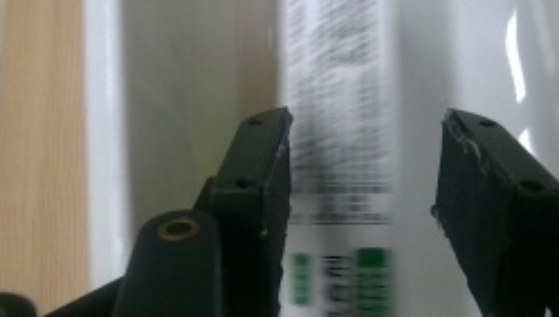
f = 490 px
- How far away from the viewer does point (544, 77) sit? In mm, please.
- Around 200 millimetres.
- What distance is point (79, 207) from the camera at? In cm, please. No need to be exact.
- Around 23 centimetres.
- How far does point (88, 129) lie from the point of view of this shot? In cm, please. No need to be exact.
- Around 23 centimetres.
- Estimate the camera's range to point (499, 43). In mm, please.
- Around 204 millimetres.
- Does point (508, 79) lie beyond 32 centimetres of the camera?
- No.
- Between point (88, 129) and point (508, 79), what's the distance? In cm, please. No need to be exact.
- Around 19 centimetres.
